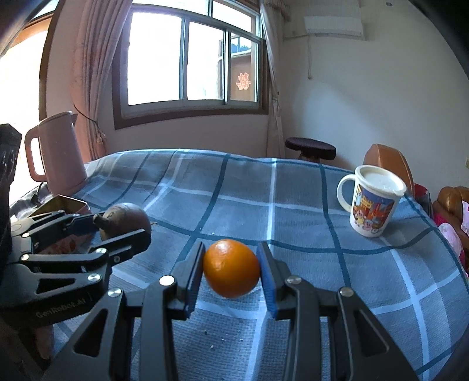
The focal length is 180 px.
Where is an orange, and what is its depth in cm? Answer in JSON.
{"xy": [232, 269], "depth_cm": 9.4}
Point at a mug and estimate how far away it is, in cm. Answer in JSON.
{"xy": [378, 191], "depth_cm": 18.7}
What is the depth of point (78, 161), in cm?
36.5
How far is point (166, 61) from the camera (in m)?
1.086
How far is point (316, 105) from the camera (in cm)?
193.4
